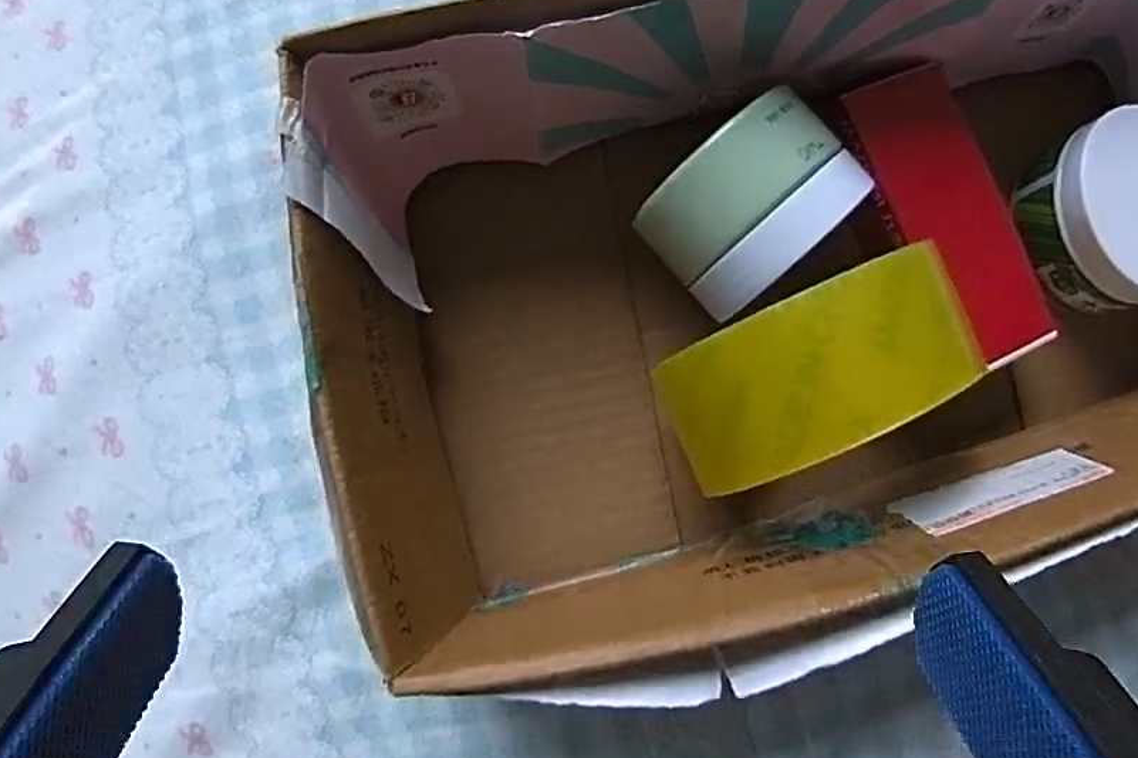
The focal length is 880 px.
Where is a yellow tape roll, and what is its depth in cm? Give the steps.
Location: (863, 351)
Edge pixels: (786, 300), (853, 446)
Span in pixels = √((853 - 786)² + (446 - 300)²) = 161 px
Physical span ≈ 4.1 cm
Depth = focal length × physical span / span in pixels = 880 × 4.1 / 161 = 22.4 cm
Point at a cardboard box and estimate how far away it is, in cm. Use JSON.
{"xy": [523, 517], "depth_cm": 29.5}
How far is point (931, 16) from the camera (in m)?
0.251
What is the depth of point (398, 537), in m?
0.226
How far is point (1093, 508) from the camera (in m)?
0.201
